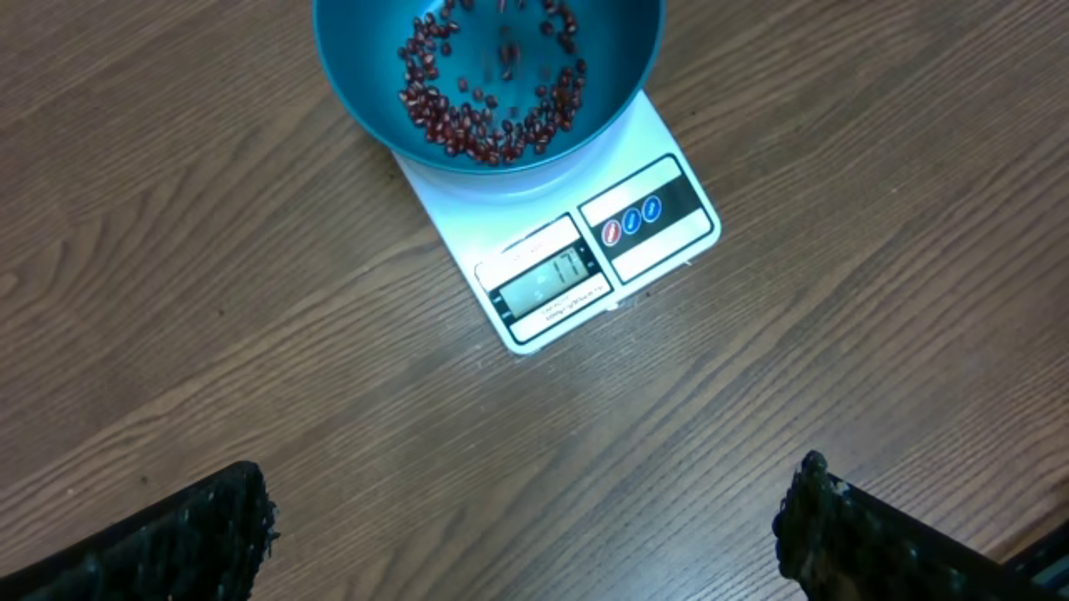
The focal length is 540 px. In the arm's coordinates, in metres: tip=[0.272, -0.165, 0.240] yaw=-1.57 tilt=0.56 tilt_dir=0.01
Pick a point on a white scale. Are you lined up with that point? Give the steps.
White scale: at (570, 231)
Where the gripper would land: (536, 396)
Offset right in the image ≈ 0.020 m
Offset up in the image ≈ 0.102 m
Image right, in the arm's axes = (cos(yaw), sin(yaw)) = (cos(-1.57), sin(-1.57)) = (0.001, -1.000)
Image up, in the arm's axes = (-sin(yaw), cos(yaw)) = (1.000, 0.001)
Move = offset right × image right + offset up × image up = 0.020 × (0.001, -1.000) + 0.102 × (1.000, 0.001) = (0.102, -0.020) m
Goal = tip + move = (0.272, -0.165) + (0.102, -0.020) = (0.374, -0.185) m
Distance to move = √(0.102² + (-0.020)²) = 0.104 m
Lined up (within 0.02 m)? 0.104 ≥ 0.02, so no
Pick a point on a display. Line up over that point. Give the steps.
Display: at (562, 272)
Where the gripper would land: (536, 396)
Offset right in the image ≈ 0.015 m
Offset up in the image ≈ 0.077 m
Image right, in the arm's axes = (cos(yaw), sin(yaw)) = (cos(-1.57), sin(-1.57)) = (0.001, -1.000)
Image up, in the arm's axes = (-sin(yaw), cos(yaw)) = (1.000, 0.001)
Move = offset right × image right + offset up × image up = 0.015 × (0.001, -1.000) + 0.077 × (1.000, 0.001) = (0.077, -0.015) m
Goal = tip + move = (0.272, -0.165) + (0.077, -0.015) = (0.349, -0.180) m
Distance to move = √(0.077² + (-0.015)²) = 0.078 m
Already lined up (within 0.02 m)? 0.078 ≥ 0.02, so no
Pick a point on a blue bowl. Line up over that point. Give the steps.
Blue bowl: at (361, 25)
Where the gripper would land: (536, 396)
Offset right in the image ≈ -0.096 m
Offset up in the image ≈ 0.203 m
Image right, in the arm's axes = (cos(yaw), sin(yaw)) = (cos(-1.57), sin(-1.57)) = (0.001, -1.000)
Image up, in the arm's axes = (-sin(yaw), cos(yaw)) = (1.000, 0.001)
Move = offset right × image right + offset up × image up = -0.096 × (0.001, -1.000) + 0.203 × (1.000, 0.001) = (0.203, 0.096) m
Goal = tip + move = (0.272, -0.165) + (0.203, 0.096) = (0.475, -0.069) m
Distance to move = √(0.203² + 0.096²) = 0.225 m
Already lined up (within 0.02 m)? 0.225 ≥ 0.02, so no
